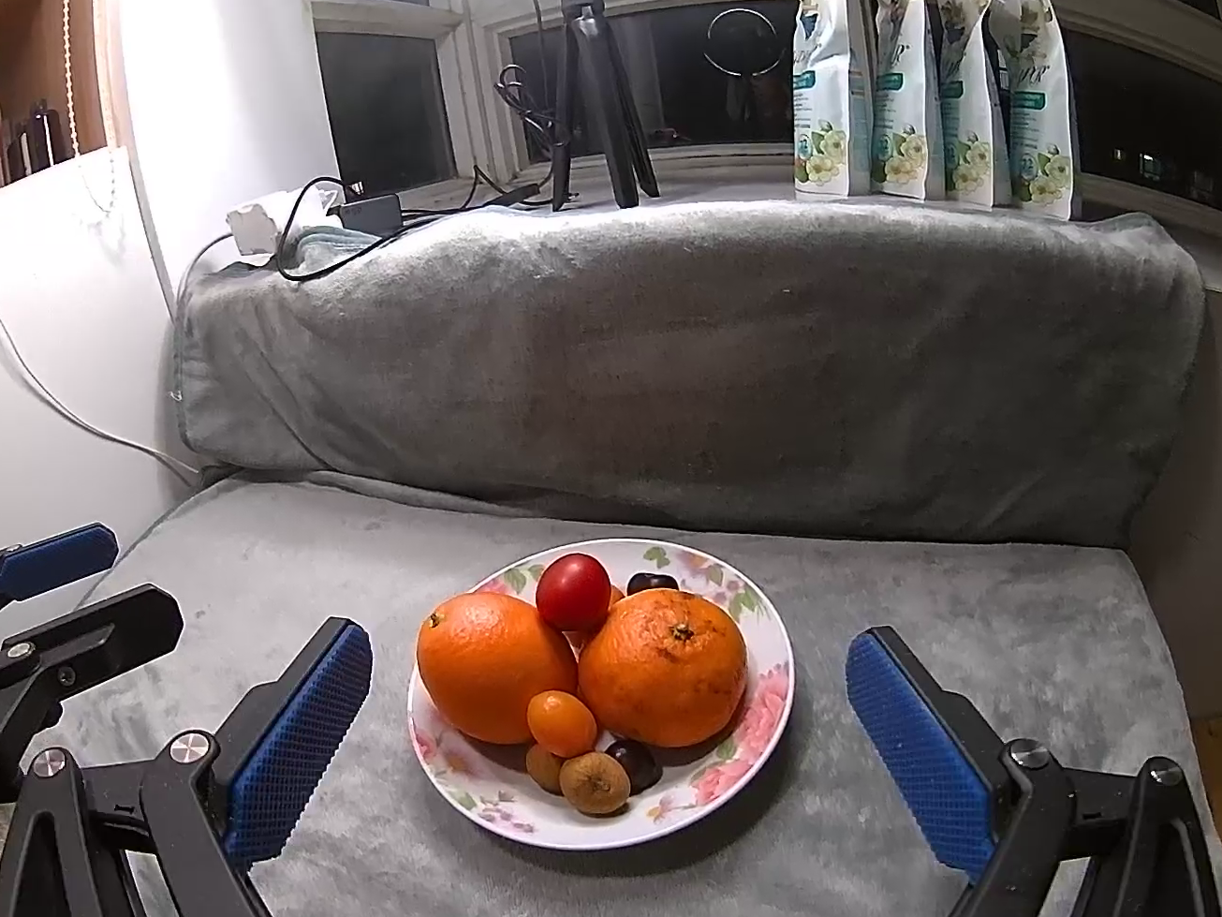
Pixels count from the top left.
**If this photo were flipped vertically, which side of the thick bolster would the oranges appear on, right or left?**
left

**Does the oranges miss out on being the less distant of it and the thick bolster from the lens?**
no

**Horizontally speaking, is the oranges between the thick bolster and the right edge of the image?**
no

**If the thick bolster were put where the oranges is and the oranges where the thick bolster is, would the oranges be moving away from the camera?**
yes

